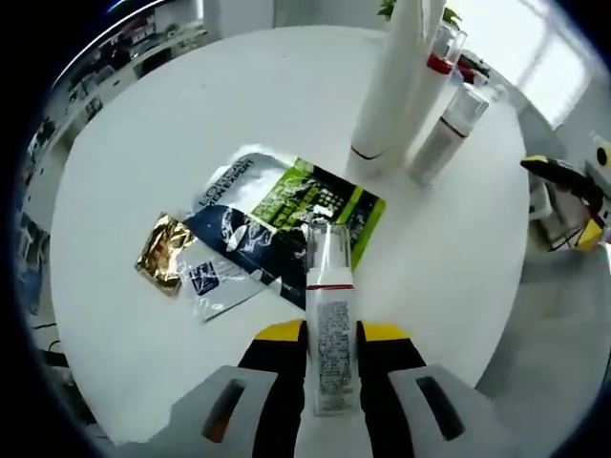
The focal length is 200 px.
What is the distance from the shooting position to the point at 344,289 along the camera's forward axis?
0.109 m

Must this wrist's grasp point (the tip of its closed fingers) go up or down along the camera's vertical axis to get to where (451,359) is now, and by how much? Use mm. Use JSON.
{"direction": "down", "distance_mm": 64}

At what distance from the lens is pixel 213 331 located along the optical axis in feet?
0.401

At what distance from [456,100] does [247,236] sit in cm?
20.4

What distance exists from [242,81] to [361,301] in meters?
0.384

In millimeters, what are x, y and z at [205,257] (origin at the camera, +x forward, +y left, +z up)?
(142, 97, -18)

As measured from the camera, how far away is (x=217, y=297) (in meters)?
0.132

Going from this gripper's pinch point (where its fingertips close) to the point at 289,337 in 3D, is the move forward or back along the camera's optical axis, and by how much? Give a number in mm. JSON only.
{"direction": "back", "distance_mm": 37}

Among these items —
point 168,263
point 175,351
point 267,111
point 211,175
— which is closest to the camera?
point 175,351

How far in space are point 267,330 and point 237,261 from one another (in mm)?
70

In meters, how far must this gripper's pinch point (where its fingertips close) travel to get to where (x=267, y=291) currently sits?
0.045

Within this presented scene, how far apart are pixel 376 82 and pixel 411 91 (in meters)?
0.033

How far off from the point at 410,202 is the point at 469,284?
0.107 m

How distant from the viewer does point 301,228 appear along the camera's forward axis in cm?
16.1

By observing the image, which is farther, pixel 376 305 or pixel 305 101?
pixel 305 101

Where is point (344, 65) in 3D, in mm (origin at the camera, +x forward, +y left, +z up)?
(329, -41, 376)

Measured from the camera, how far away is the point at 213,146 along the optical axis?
0.621 feet

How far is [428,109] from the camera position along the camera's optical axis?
0.141m

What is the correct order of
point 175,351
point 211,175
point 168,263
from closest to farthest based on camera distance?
point 175,351 < point 168,263 < point 211,175

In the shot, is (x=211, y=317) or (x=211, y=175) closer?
(x=211, y=317)

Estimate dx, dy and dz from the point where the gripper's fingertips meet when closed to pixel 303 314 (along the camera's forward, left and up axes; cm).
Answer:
(1.4, 1.4, -0.7)

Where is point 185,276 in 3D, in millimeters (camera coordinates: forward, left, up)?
(133, 114, -33)

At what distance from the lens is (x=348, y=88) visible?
0.904ft

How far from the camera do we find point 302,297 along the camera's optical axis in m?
0.141

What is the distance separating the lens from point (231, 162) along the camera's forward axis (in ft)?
0.596

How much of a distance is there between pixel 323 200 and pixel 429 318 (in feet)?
0.457
